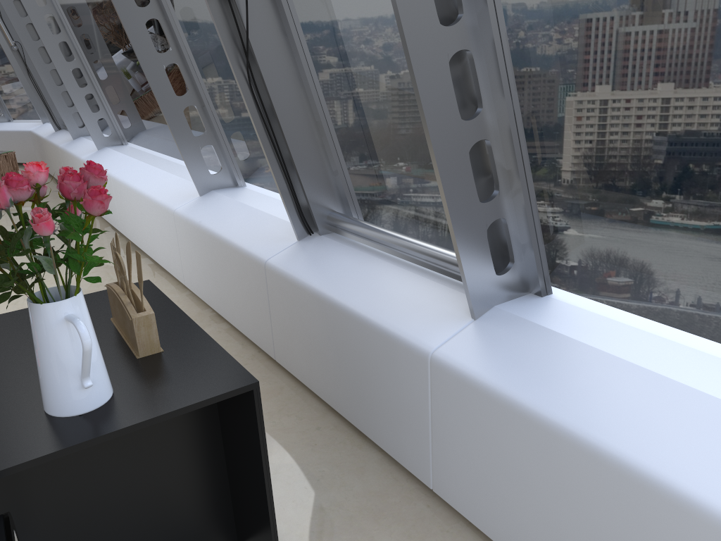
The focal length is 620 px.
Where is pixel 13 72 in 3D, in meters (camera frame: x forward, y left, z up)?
(11.04, 6.15, 3.51)

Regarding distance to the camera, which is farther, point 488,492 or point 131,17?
point 131,17

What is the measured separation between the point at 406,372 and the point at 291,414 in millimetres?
915

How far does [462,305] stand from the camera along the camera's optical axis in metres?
2.37

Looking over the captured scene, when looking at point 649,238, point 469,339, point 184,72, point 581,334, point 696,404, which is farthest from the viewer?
point 184,72

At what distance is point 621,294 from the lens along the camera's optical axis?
6.70ft

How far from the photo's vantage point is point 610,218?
1918mm

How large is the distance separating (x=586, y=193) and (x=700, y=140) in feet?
1.39

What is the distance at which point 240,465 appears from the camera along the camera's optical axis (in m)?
1.87

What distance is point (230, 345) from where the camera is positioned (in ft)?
12.4

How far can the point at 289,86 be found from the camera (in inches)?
118

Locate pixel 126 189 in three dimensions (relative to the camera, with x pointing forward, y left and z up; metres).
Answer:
(5.61, 2.10, 0.72)

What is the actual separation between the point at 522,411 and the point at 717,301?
628 millimetres

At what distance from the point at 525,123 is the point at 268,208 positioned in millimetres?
2239

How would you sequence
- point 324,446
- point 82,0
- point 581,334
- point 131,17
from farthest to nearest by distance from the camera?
point 82,0
point 131,17
point 324,446
point 581,334

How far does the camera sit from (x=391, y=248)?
113 inches

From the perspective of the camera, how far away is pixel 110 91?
6.67 meters

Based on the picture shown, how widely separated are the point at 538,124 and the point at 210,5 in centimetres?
164

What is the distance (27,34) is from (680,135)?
8.56 meters

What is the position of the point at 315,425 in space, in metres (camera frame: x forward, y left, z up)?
(2.93, 0.21, -0.73)

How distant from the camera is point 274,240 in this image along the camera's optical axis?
11.3 ft

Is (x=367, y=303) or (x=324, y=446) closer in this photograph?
(x=367, y=303)

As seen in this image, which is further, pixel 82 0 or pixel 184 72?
pixel 82 0
